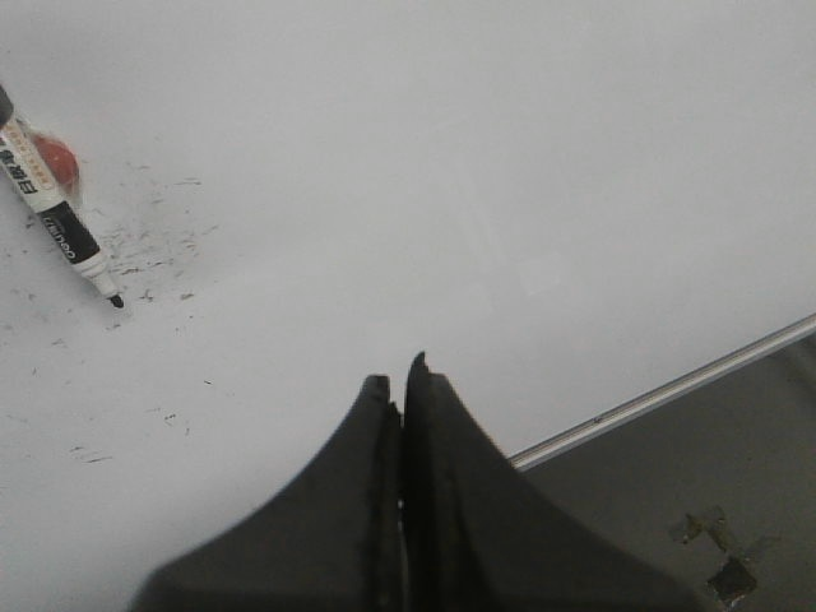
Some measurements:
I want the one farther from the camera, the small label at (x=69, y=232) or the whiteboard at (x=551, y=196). Probably the whiteboard.
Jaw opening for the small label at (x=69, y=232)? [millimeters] Roughly 14 mm.
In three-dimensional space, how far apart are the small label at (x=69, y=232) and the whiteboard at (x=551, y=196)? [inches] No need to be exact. I get 10 in.
